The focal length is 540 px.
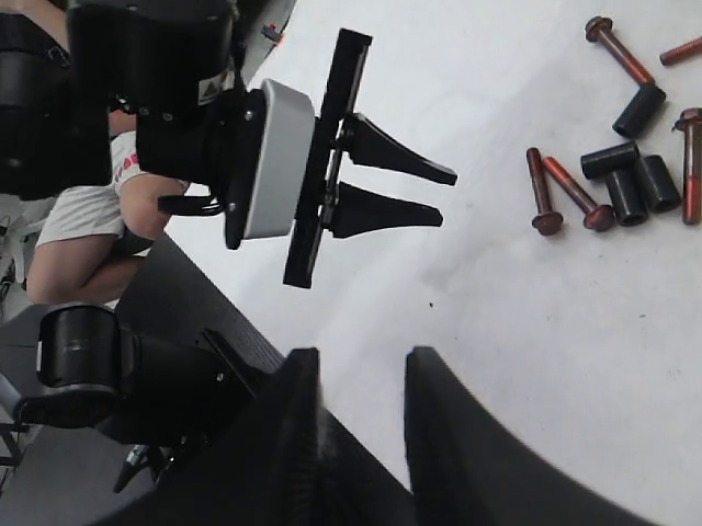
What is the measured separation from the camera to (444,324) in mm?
411

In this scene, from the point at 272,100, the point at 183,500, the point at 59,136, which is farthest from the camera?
the point at 59,136

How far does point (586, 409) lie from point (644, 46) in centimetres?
26.0

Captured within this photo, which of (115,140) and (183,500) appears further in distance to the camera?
(115,140)

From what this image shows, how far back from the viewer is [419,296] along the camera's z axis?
0.44 meters

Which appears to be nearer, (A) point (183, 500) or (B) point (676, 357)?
(A) point (183, 500)

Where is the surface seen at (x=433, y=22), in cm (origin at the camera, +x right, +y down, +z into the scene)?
(7.6, -22.2, 54.8)

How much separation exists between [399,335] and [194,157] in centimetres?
22.6

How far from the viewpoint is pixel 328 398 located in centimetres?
45.8

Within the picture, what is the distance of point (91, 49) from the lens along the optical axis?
0.811ft

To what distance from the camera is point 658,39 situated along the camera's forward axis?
1.266 ft

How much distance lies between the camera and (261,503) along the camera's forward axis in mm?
63

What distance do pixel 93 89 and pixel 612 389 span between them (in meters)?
0.33

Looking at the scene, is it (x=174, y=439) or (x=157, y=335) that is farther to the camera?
(x=157, y=335)

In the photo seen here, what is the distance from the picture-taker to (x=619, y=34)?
0.41m

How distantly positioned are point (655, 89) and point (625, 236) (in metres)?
0.10

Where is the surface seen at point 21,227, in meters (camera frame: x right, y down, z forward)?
(-1.903, -0.076, 3.053)

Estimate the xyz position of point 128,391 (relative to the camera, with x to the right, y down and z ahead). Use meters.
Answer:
(-0.197, 0.129, 0.463)

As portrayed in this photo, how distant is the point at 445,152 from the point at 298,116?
261mm

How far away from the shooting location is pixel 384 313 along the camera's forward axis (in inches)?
17.80

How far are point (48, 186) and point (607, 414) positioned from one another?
339 mm

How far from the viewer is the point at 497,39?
19.06 inches

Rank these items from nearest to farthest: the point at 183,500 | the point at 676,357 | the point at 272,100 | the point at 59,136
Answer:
the point at 183,500, the point at 272,100, the point at 59,136, the point at 676,357
